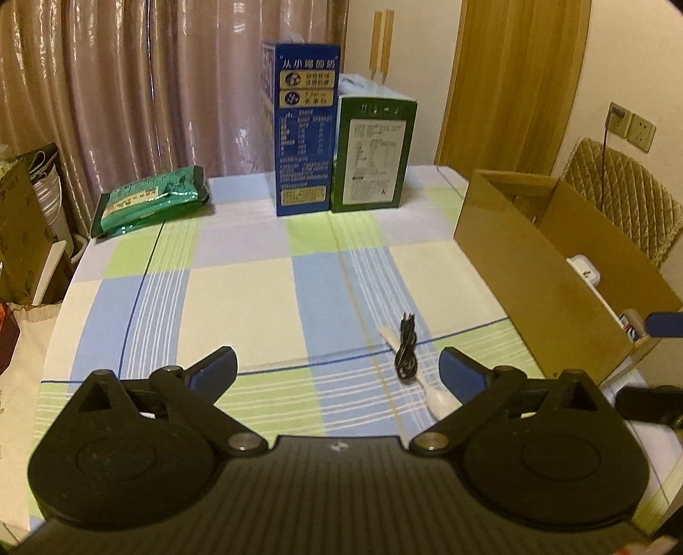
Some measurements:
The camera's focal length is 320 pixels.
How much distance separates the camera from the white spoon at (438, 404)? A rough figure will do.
29 centimeters

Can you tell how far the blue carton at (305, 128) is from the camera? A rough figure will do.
43 centimeters

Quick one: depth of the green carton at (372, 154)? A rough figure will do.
48 centimeters

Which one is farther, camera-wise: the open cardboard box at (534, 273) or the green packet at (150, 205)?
the green packet

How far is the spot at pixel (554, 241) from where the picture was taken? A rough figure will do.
51 centimeters

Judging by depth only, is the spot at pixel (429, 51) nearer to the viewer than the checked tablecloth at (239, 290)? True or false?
false

